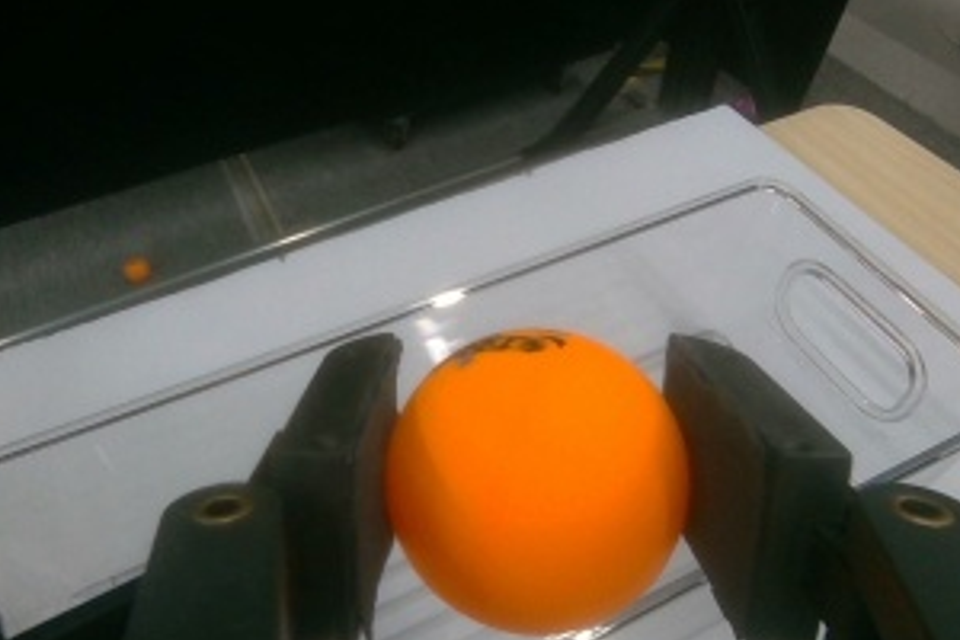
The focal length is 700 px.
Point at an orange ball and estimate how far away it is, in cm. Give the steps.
Location: (539, 456)
Opposite edges: (388, 481), (686, 481)
Size in pixels = 686 − 388 = 298 px
Physical size ≈ 3.5 cm
Depth = focal length × physical size ÷ size in pixels = 700 × 3.5 ÷ 298 = 8.2 cm
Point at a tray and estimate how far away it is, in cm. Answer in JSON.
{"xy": [20, 529], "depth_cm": 18.4}
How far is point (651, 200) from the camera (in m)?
0.329
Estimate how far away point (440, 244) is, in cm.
31.1
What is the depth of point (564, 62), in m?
1.381
